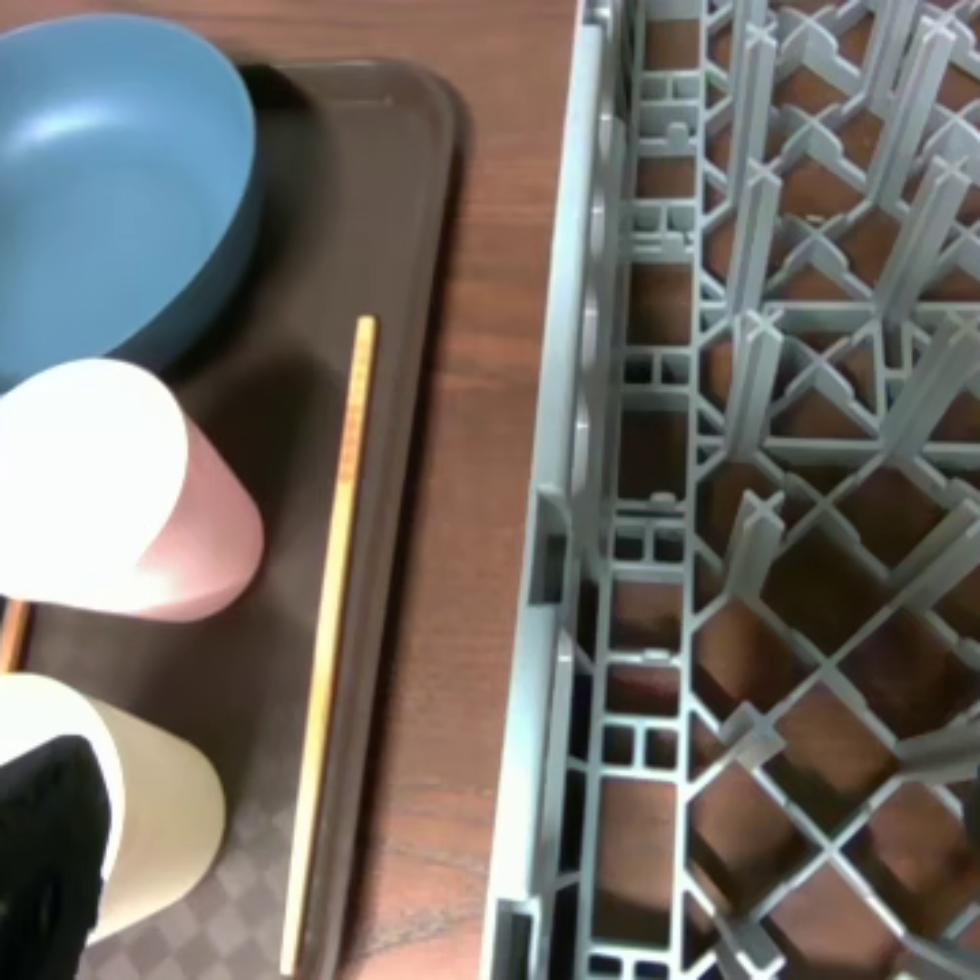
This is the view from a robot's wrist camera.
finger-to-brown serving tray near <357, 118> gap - 383 mm
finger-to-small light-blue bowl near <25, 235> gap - 415 mm
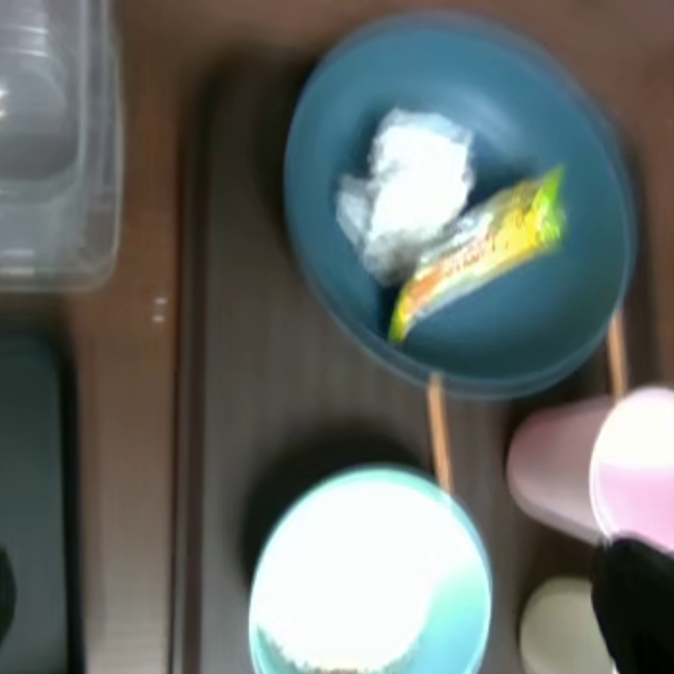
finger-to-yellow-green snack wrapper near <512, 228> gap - 306 mm
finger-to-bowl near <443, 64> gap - 329 mm
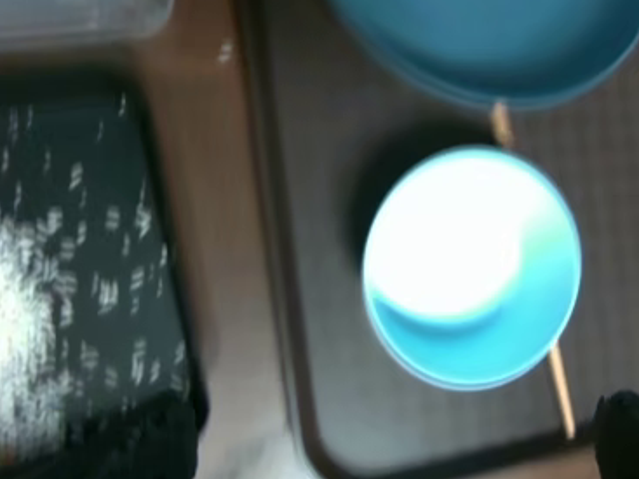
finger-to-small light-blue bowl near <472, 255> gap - 247 mm
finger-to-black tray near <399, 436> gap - 250 mm
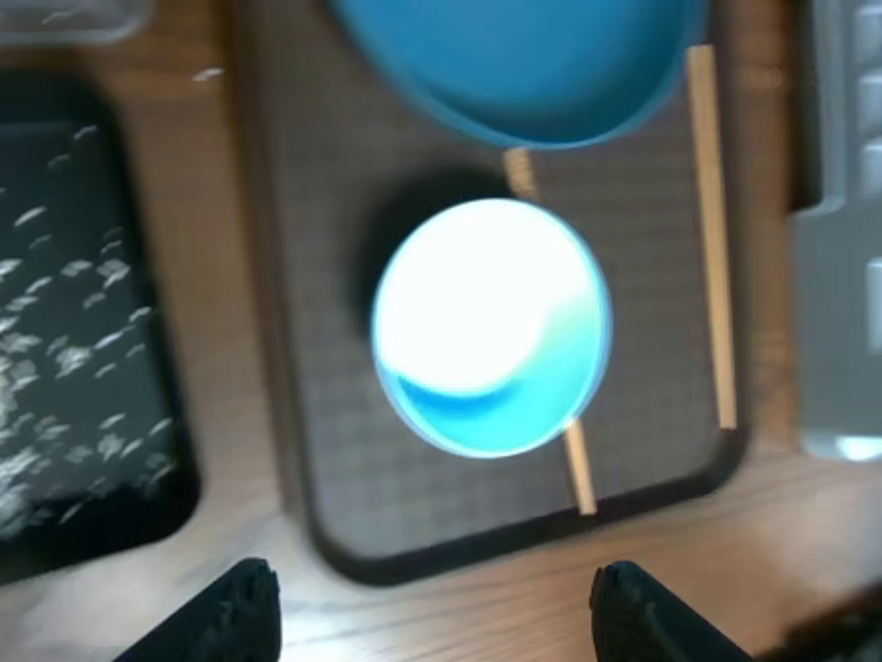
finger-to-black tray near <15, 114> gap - 278 mm
